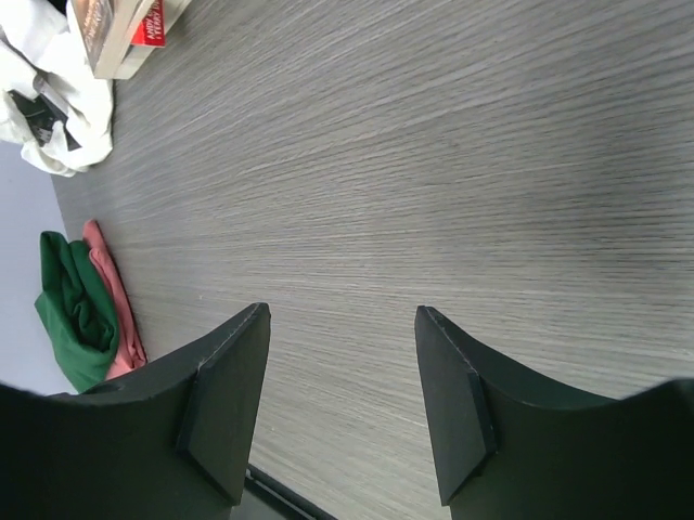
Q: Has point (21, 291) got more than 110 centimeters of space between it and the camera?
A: no
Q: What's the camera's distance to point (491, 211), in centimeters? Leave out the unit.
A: 19.0
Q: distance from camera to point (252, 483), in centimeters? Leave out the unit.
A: 43.8
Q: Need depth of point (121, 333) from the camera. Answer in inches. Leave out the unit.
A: 22.0
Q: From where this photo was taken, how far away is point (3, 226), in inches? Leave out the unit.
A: 26.9
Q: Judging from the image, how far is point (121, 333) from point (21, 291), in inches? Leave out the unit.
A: 11.2
